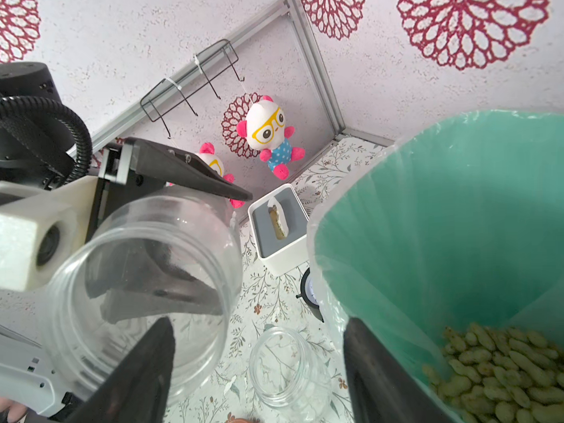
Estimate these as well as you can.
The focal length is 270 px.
Which way should I jog the tool to line it up with the jar located at [287, 369], left or right? right
How far to the side of the end effector does the teal bin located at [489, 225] lie? 9.1 inches to the right
Tool tip moves 3 inches along its heading. Still short of the jar located at [287, 369] afterwards? yes
if the hand moves 10 inches straight ahead, does it still fall short of the teal bin no
